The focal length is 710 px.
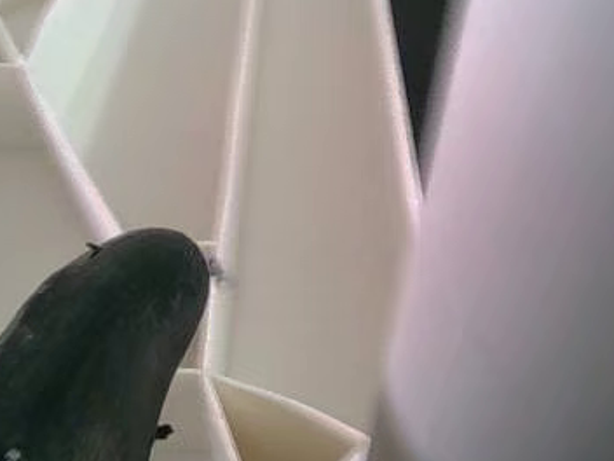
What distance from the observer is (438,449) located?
6.4cm

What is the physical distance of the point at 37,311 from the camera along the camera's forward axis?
72 mm

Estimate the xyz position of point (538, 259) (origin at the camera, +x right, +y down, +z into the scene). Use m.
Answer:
(0.019, 0.002, 0.056)

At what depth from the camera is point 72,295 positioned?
74 millimetres

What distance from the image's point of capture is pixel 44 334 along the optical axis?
2.70 inches

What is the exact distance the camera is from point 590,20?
49 mm

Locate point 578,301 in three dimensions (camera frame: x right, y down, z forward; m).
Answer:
(0.022, 0.006, 0.056)

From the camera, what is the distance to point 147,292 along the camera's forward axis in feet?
0.266

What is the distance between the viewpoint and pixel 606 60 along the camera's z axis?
1.90 inches

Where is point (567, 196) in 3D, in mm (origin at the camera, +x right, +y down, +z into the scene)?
(20, -3, 53)

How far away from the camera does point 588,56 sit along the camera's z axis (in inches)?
1.93

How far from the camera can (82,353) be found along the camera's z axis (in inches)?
2.70
